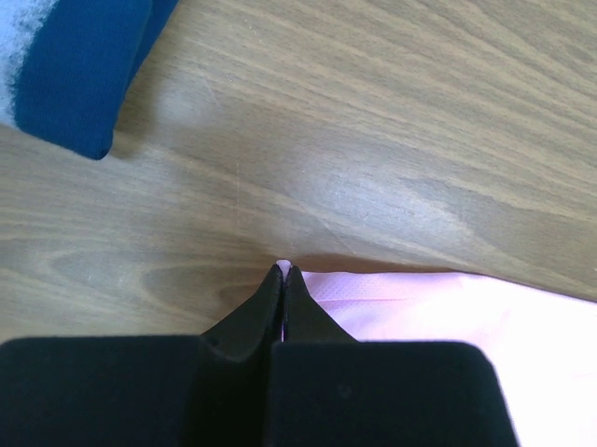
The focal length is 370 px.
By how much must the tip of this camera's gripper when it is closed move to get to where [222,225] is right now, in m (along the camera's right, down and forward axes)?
(-0.028, -0.020, 0.012)

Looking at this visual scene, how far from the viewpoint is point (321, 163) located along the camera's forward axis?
0.17 meters

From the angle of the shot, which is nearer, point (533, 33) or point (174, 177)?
point (174, 177)

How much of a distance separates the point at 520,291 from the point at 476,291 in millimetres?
31

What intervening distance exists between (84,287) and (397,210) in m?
0.15

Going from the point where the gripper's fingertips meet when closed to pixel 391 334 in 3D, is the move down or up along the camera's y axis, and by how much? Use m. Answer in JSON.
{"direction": "down", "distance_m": 0.037}

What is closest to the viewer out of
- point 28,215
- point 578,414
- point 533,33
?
point 28,215

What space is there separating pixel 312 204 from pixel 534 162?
123 millimetres

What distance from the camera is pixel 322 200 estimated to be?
0.557 feet

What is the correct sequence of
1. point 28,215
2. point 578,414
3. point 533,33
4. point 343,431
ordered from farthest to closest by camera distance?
1. point 578,414
2. point 533,33
3. point 28,215
4. point 343,431

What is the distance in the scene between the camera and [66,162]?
0.14 metres

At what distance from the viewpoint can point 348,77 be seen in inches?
6.33

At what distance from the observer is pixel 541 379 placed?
8.89 inches

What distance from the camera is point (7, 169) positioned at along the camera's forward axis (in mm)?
138

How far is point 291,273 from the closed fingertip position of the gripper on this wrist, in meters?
0.02

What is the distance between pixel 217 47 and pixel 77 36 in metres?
0.06

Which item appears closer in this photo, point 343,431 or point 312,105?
point 343,431

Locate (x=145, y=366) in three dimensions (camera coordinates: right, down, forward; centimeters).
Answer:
(-1.4, 1.2, 3.2)

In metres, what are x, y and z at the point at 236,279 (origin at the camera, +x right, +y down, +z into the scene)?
(-0.030, 0.024, 0.168)

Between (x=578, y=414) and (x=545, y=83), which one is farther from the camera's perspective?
(x=578, y=414)

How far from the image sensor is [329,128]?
0.16 meters

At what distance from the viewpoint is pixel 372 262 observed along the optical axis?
0.18 metres

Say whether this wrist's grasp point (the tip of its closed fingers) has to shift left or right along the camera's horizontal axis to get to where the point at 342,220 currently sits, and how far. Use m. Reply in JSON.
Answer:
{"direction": "right", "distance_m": 0.026}

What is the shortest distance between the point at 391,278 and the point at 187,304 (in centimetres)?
9.9

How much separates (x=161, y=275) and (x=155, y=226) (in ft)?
0.07

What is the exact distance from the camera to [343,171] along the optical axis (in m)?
0.17

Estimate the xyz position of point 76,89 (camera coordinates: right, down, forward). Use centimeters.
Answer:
(-6.7, -4.1, 10.8)
